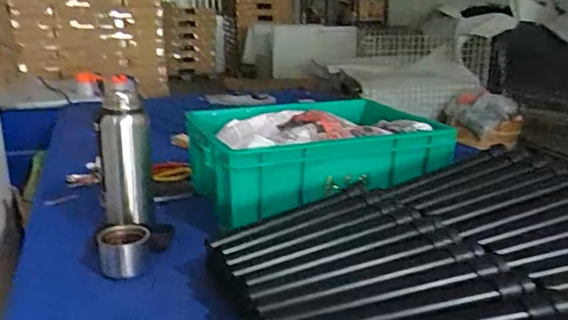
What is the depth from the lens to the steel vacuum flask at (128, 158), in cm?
75.3
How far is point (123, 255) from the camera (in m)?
0.635
